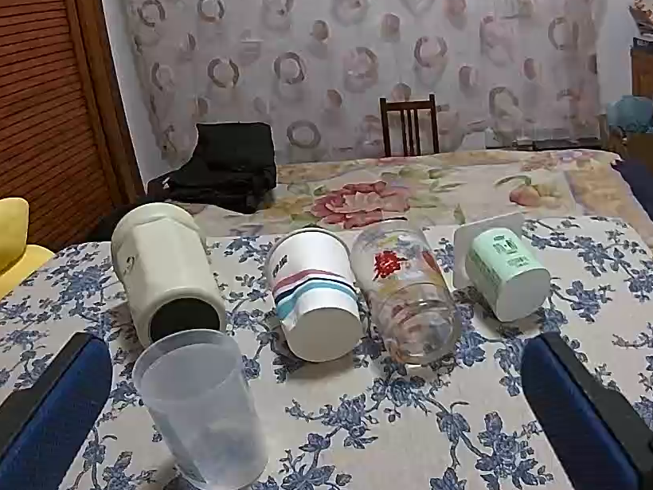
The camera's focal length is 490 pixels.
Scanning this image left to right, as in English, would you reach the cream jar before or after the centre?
before
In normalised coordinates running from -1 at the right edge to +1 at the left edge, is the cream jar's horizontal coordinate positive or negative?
positive
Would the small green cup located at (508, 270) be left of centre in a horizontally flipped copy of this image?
yes
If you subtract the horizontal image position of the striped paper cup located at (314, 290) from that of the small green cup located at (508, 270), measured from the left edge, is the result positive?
yes
